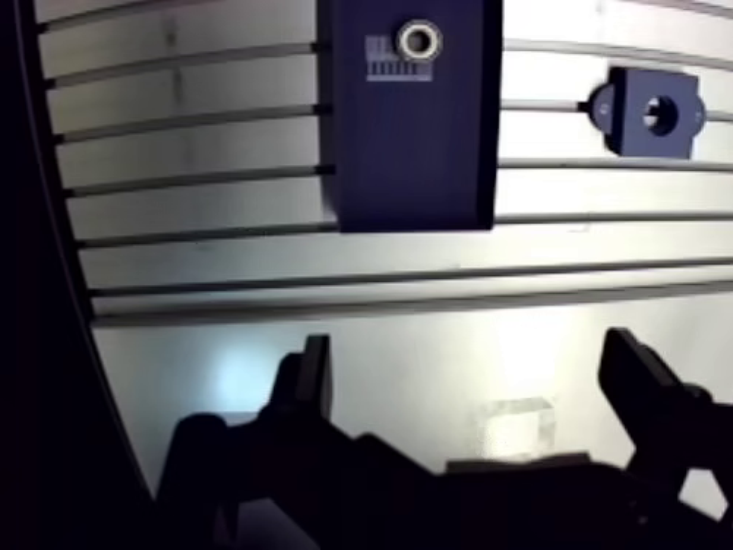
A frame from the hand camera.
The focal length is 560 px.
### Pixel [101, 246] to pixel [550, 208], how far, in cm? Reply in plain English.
Measured point to point, pixel [101, 246] and pixel [550, 208] are 40.5 cm apart.

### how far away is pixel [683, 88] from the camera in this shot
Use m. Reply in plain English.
Along the camera's viewing axis, pixel [683, 88] is 0.401 m out.

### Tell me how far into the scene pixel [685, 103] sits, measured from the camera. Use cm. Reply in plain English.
From the viewpoint of this photo, pixel [685, 103] is 40.7 cm away.

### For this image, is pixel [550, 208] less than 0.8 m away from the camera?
Yep

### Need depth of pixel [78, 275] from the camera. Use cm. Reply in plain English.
Measured from the camera, pixel [78, 275] is 48.4 cm away.

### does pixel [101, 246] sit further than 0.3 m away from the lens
Yep

